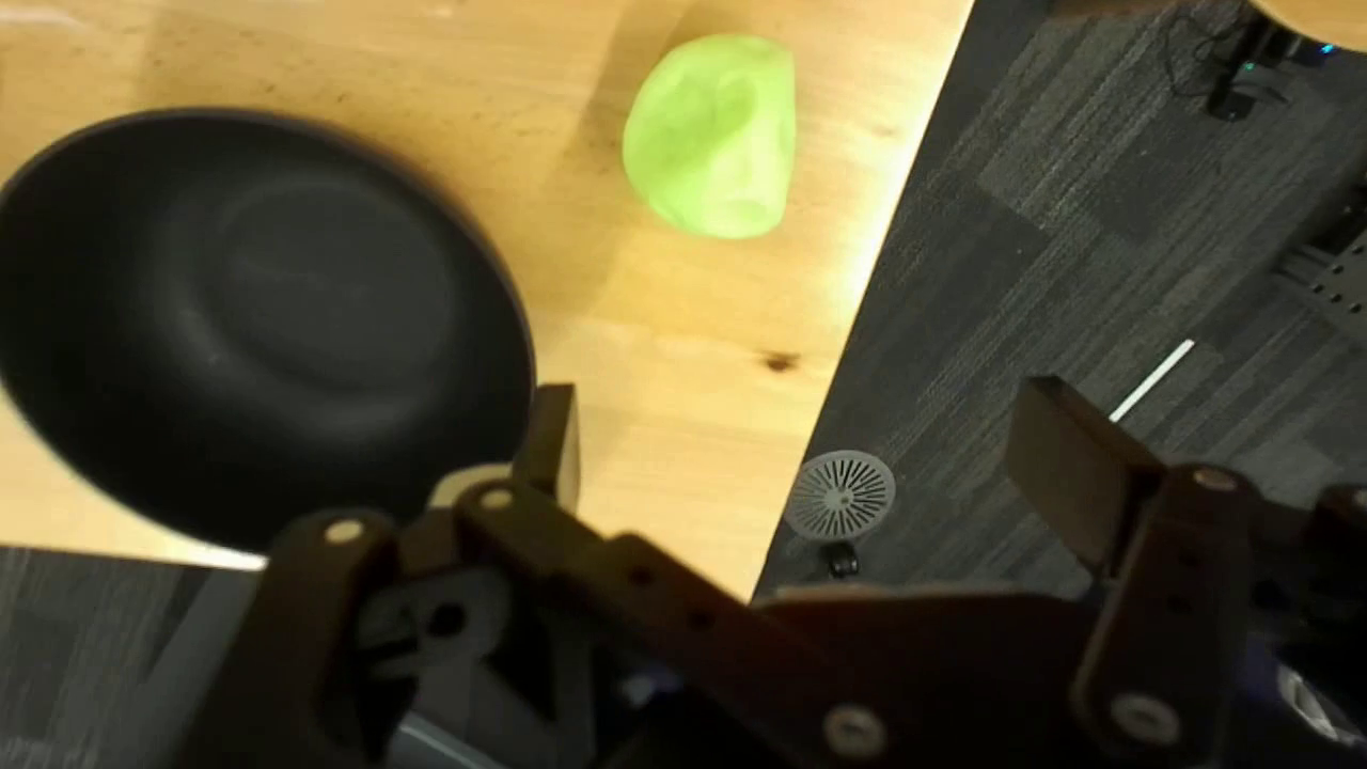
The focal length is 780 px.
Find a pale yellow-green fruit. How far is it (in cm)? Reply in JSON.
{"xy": [712, 139], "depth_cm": 24.9}
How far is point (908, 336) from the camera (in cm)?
129.2
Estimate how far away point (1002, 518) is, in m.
1.512
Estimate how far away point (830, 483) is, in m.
1.450
